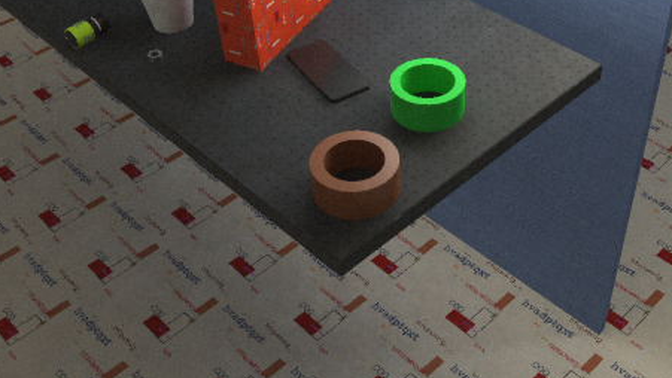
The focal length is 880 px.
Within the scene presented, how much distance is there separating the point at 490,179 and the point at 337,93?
2.435 feet

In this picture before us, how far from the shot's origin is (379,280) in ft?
6.698

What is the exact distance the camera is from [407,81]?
1.211m

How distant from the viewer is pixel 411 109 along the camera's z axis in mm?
1153

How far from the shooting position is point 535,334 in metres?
1.901

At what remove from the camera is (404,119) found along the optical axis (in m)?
1.175

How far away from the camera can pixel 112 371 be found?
1922 millimetres

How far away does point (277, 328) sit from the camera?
196.8 cm

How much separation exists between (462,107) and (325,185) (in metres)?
0.252

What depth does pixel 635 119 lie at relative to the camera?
147.4 centimetres

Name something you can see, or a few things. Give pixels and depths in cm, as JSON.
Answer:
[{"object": "battery", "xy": [87, 30], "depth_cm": 135.5}, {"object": "phone", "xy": [328, 72], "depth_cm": 127.0}]

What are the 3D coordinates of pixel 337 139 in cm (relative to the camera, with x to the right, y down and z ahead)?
(0.2, -6.3, 110.3)

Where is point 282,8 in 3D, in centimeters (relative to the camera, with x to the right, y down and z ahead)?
(-7.9, -26.8, 129.2)

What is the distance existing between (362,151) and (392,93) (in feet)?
0.353
